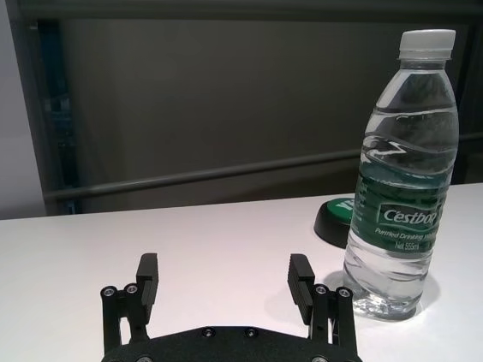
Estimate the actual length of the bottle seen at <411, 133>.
22.7cm.
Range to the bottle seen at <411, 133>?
22.8cm.
